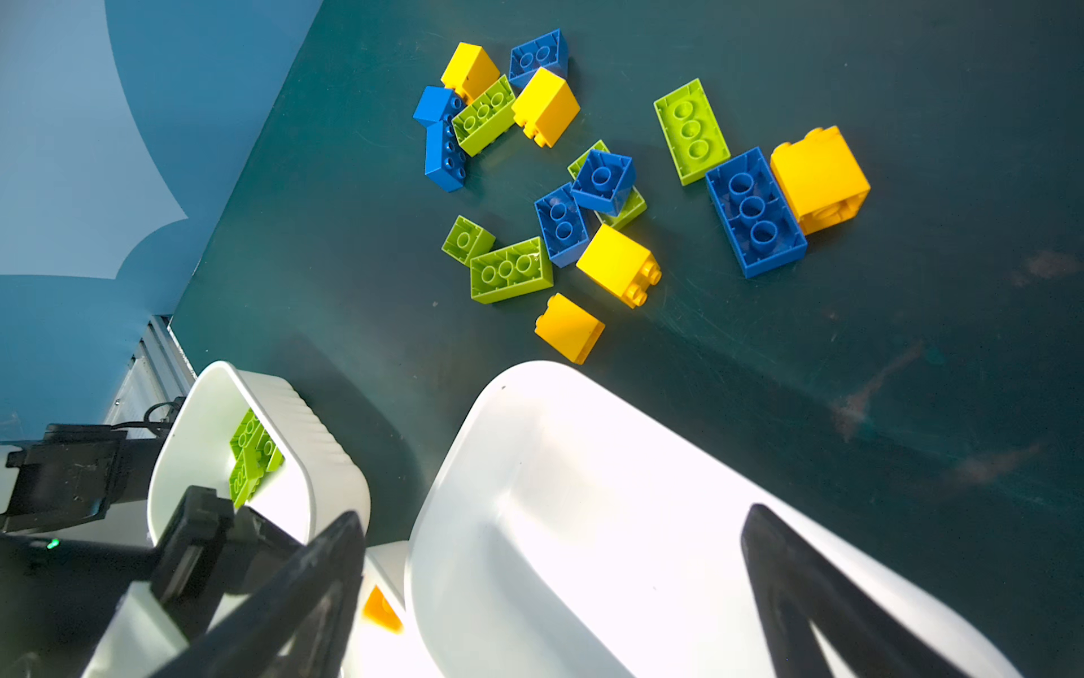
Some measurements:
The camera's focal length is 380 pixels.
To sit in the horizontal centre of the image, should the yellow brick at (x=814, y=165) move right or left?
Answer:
left
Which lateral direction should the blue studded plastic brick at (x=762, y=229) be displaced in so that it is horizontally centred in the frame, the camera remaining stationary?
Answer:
left
